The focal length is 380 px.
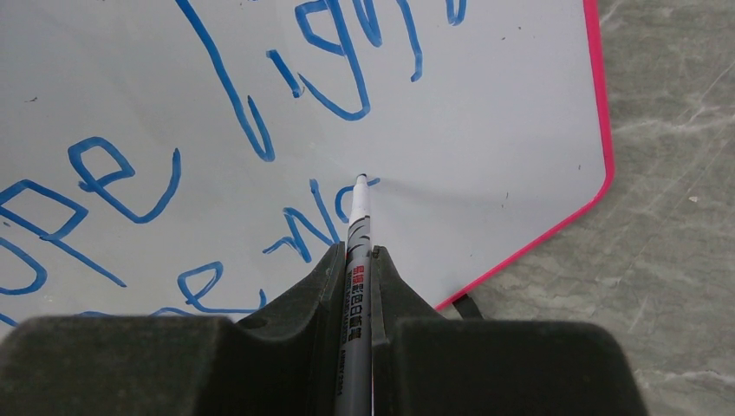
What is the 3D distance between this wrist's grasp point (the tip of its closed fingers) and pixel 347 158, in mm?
51

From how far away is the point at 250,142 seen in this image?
15.8 centimetres

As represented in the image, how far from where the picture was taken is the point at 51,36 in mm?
116

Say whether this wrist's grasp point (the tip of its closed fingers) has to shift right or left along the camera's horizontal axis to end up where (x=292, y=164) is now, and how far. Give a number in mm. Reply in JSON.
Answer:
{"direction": "left", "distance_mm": 31}

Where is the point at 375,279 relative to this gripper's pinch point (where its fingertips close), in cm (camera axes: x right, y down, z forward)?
(0.6, 0.1, -4.6)

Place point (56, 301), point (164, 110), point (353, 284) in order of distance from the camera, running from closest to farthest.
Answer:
point (353, 284) → point (164, 110) → point (56, 301)

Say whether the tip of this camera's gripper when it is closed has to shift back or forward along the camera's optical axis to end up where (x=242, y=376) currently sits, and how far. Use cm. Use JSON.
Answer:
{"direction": "back", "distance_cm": 10.3}

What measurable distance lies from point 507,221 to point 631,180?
0.120m

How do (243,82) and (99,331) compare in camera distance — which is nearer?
(99,331)

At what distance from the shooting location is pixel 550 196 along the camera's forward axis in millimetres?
242

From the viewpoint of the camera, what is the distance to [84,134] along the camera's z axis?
5.34 inches

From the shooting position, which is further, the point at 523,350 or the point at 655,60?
the point at 655,60

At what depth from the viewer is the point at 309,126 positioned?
16.2 cm

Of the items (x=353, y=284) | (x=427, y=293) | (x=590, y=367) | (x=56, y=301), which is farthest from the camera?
(x=427, y=293)

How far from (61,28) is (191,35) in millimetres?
37

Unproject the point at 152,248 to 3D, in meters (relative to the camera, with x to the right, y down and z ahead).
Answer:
(-0.102, 0.019, 0.173)

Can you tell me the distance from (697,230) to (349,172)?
0.263 m

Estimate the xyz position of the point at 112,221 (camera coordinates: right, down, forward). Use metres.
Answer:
(-0.112, 0.006, 0.159)

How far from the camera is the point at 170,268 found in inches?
7.19

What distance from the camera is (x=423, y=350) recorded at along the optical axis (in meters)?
0.033

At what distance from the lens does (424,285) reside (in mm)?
254

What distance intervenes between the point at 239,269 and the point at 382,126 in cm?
10.4

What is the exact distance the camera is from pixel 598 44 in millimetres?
188

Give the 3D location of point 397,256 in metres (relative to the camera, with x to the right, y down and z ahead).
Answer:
(0.014, 0.031, 0.229)

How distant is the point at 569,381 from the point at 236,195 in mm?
162

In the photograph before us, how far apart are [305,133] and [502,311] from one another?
0.694 feet

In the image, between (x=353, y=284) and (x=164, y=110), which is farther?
(x=164, y=110)
